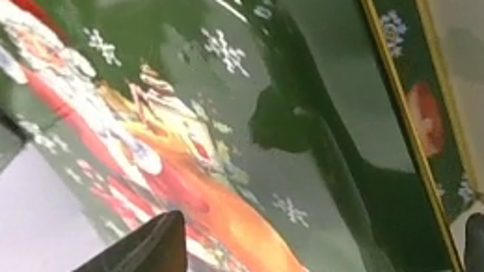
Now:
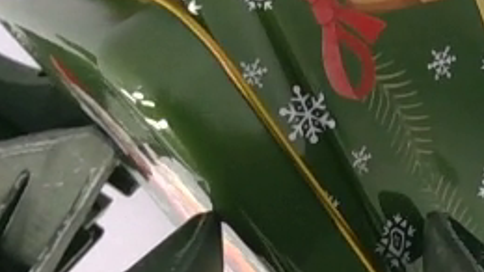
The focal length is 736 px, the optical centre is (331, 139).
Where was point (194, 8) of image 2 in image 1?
moved
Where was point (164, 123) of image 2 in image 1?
moved
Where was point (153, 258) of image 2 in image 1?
on the gripper
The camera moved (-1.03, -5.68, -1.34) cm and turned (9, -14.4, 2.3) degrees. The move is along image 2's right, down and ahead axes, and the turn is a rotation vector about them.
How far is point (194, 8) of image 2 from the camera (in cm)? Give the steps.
Match in image 1: it moved, so can't triangulate
Estimated depth ≈ 11.5 cm
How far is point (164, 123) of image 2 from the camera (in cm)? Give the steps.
Match in image 1: it moved, so can't triangulate
Estimated depth ≈ 12.0 cm
